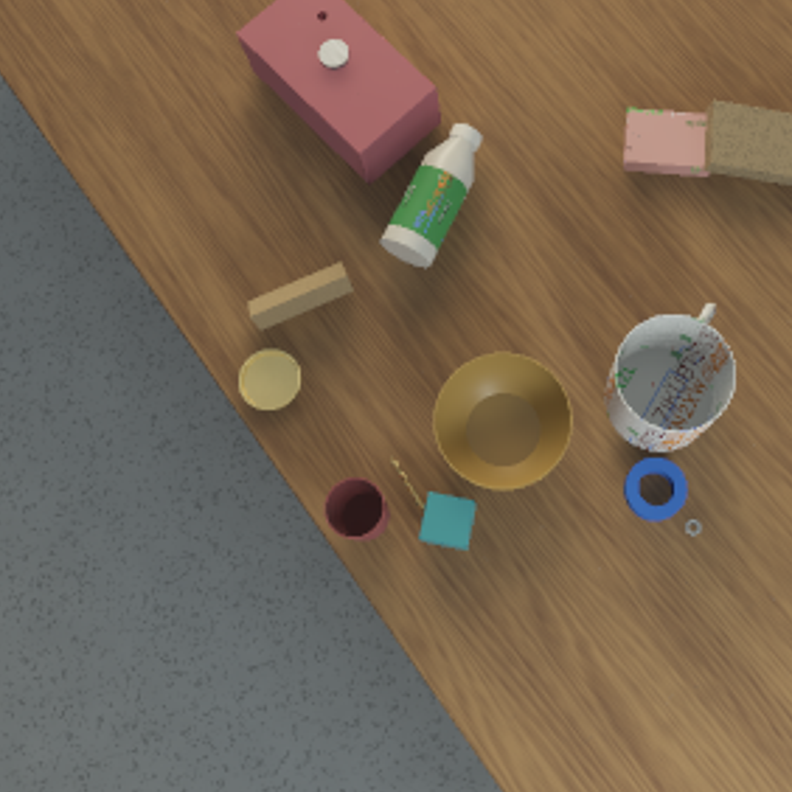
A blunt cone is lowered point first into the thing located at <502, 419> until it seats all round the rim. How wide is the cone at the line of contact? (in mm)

118 mm

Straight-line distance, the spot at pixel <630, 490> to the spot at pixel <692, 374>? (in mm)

126 mm

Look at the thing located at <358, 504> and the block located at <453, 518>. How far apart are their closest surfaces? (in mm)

31 mm

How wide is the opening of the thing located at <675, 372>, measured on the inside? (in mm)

98 mm

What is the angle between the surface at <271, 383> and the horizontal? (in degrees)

1°

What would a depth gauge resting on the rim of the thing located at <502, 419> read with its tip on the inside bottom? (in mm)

47 mm

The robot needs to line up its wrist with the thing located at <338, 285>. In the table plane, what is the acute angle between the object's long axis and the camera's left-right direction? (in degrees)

23°

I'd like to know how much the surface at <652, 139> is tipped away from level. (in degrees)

0°

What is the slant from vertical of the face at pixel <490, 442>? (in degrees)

89°

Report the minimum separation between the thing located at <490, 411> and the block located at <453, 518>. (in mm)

13 mm

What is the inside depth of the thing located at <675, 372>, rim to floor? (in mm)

102 mm

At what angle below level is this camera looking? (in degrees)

76°

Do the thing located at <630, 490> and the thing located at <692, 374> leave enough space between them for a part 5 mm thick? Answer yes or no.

yes

